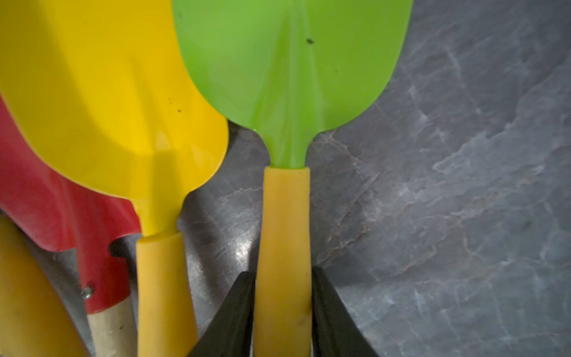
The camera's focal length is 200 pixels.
Question: Is the red shovel @ <46, 200> sitting left or right of the fingertips?
(a) left (b) right
Answer: a

Question: Quick check: fingertips to the red shovel @ <46, 200>, along the approach axis, how far?
(a) 49 mm (b) 11 mm (c) 5 mm (d) 23 mm
Answer: d

Question: Distance between end-effector fingertips and the green shovel @ <290, 68>?
(a) 163 mm (b) 88 mm
Answer: b

Question: Is the yellow shovel @ <108, 93> less than 47 mm from the gripper's fingertips?
(a) Yes (b) No
Answer: b

